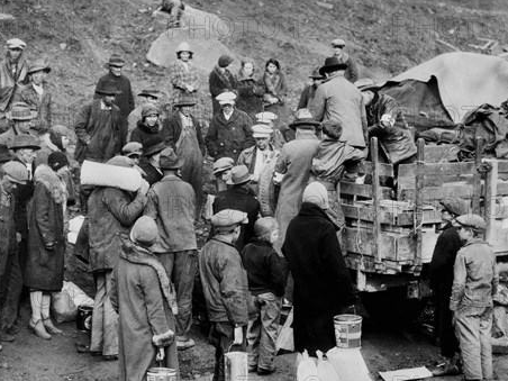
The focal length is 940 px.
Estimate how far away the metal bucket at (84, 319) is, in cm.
956.2
